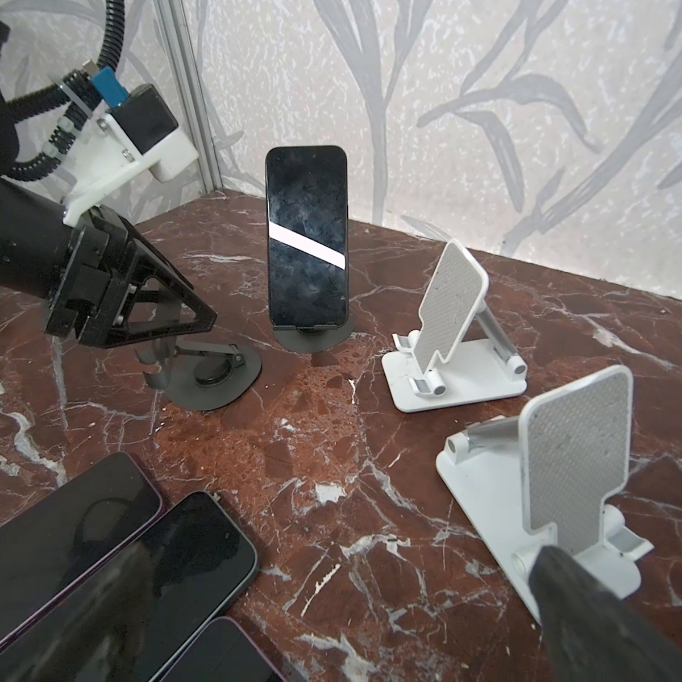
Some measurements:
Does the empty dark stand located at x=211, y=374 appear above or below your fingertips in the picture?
Above.
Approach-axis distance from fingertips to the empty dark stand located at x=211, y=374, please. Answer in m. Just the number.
0.238
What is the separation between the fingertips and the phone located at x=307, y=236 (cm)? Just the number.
28.1
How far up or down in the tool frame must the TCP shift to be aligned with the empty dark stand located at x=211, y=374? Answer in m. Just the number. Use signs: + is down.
0.092
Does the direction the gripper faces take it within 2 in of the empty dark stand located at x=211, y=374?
No.
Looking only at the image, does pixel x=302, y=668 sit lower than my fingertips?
Yes.
